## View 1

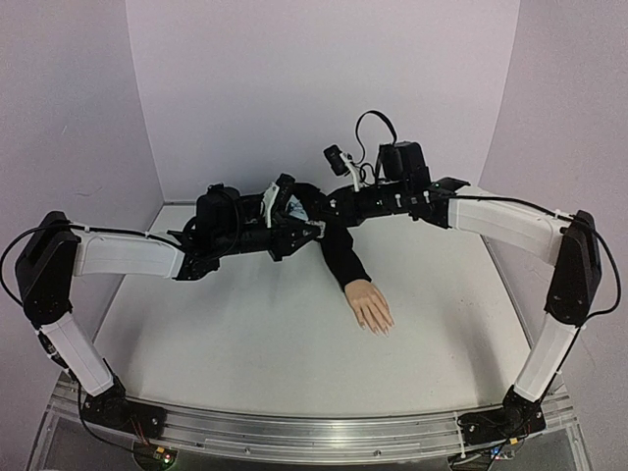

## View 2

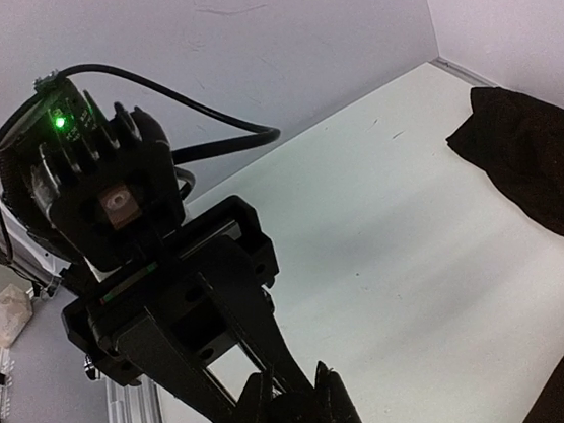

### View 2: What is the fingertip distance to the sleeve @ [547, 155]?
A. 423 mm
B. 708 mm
A. 423 mm

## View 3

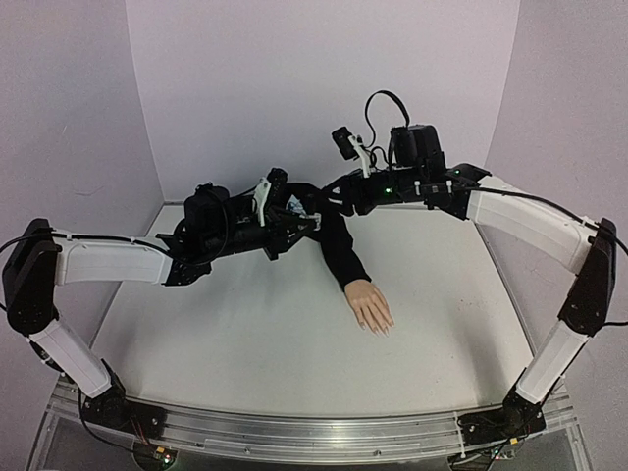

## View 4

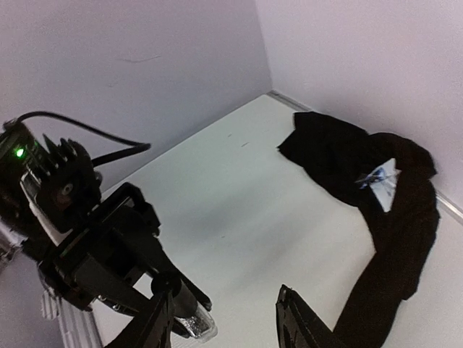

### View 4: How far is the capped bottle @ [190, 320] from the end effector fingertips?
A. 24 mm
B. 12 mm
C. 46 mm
C. 46 mm

